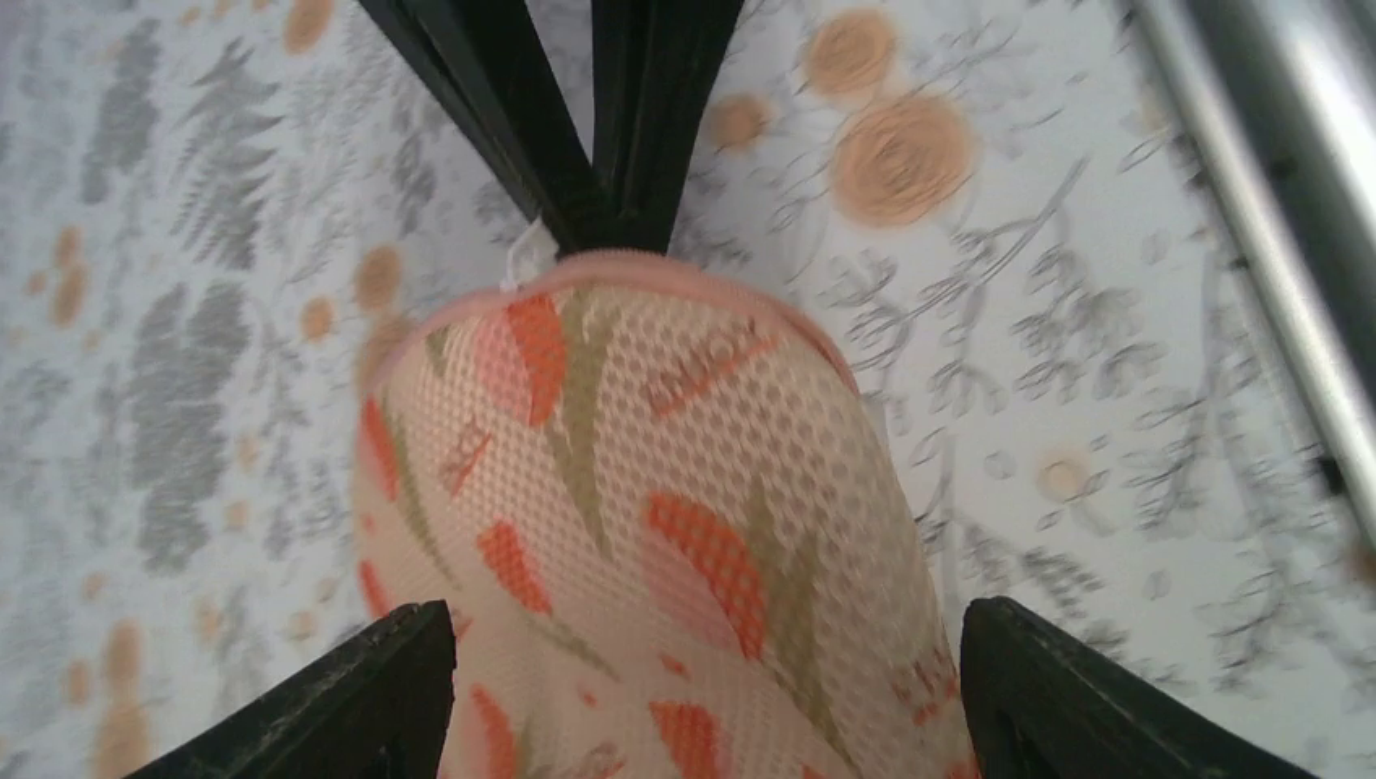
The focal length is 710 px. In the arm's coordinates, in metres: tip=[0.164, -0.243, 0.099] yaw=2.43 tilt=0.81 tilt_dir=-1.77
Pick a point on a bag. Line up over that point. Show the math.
Bag: at (648, 487)
Spot straight below the gripper: (741, 633)
Error right in the image ≈ -0.014 m
Error up in the image ≈ 0.022 m
Image right, in the arm's axes = (cos(yaw), sin(yaw)) = (cos(2.43), sin(2.43)) = (-0.757, 0.653)
Image up, in the arm's axes = (-sin(yaw), cos(yaw)) = (-0.653, -0.757)
Move = error right × image right + error up × image up = -0.014 × (-0.757, 0.653) + 0.022 × (-0.653, -0.757) = (-0.004, -0.026) m
Goal = tip + move = (0.164, -0.243) + (-0.004, -0.026) = (0.160, -0.269) m
Distance to move = √((-0.004)² + (-0.026)²) = 0.026 m
Lined up before the move (within 0.02 m)? 0.026 ≥ 0.02, so no
